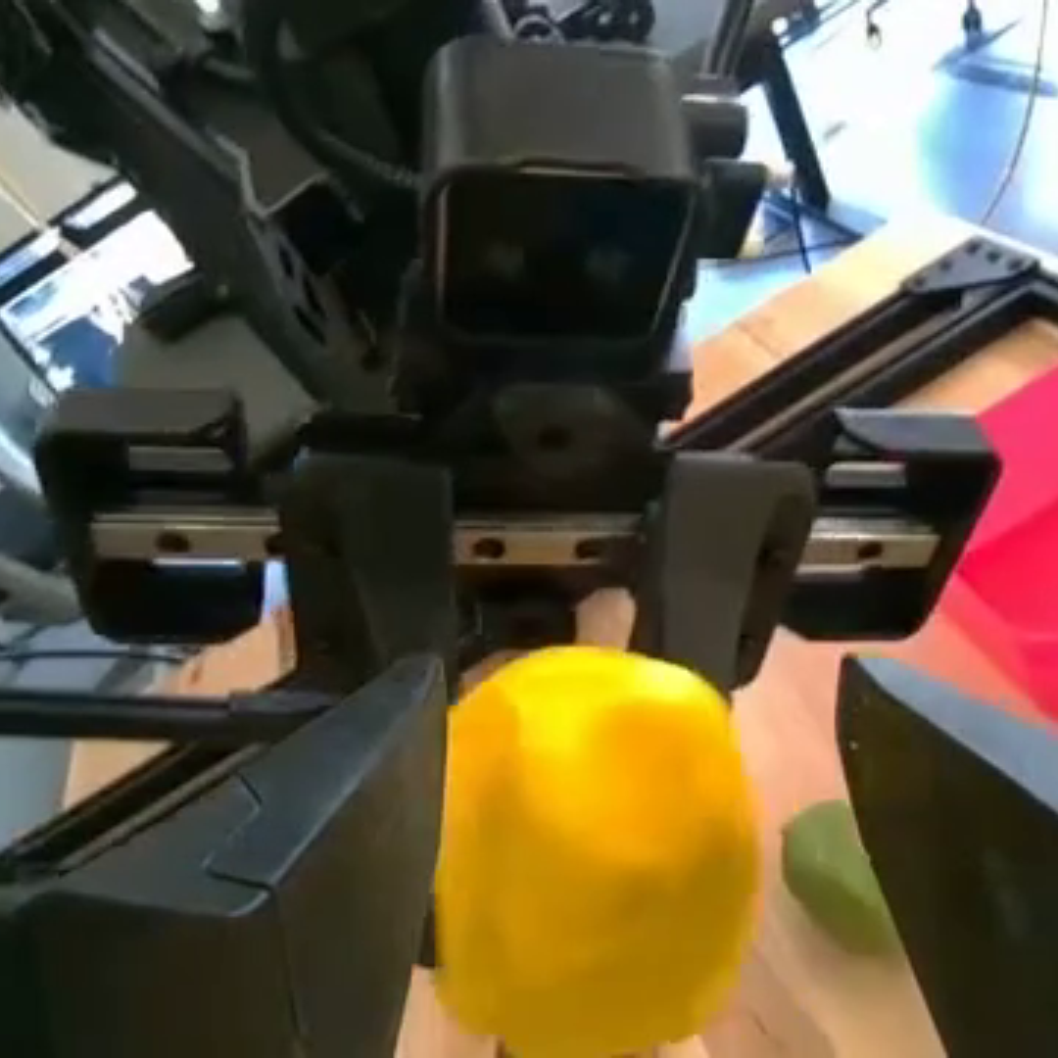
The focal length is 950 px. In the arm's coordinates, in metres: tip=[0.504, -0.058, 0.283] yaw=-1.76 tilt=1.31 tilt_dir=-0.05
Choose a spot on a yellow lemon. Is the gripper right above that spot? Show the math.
Yellow lemon: pixel (601, 853)
Spot straight below the gripper: (672, 709)
Offset right in the picture ≈ -0.012 m
Offset up in the picture ≈ -0.012 m
Picture right, in the arm's axes = (cos(yaw), sin(yaw)) = (cos(-1.76), sin(-1.76)) = (-0.188, -0.982)
Picture up, in the arm's axes = (-sin(yaw), cos(yaw)) = (0.982, -0.188)
Move = offset right × picture right + offset up × picture up = -0.012 × (-0.188, -0.982) + (-0.012) × (0.982, -0.188) = (-0.010, 0.014) m
Goal = tip + move = (0.504, -0.058) + (-0.010, 0.014) = (0.494, -0.044) m
Length of the move = √((-0.010)² + 0.014²) = 0.017 m
Lined up (within 0.02 m)? 0.017 < 0.02, so yes
